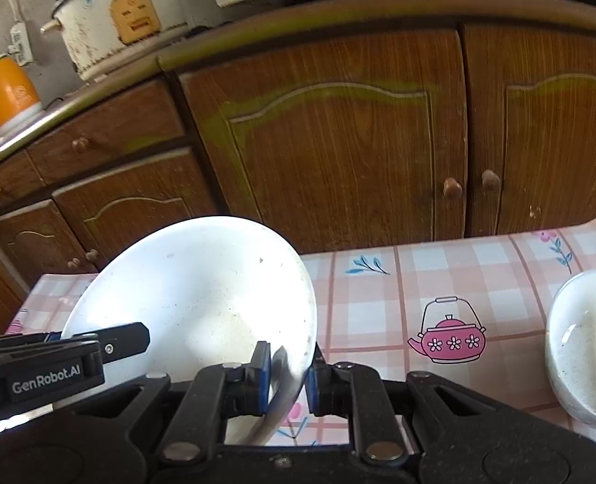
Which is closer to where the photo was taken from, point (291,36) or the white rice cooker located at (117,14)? Point (291,36) is closer to the camera.
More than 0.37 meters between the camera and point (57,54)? Yes.
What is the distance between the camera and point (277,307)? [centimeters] Close to 15.9 centimeters.
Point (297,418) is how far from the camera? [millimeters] Somewhere near 242 millimeters.
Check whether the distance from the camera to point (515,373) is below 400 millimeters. Yes.
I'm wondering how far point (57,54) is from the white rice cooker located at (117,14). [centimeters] I get 61.2 centimeters.
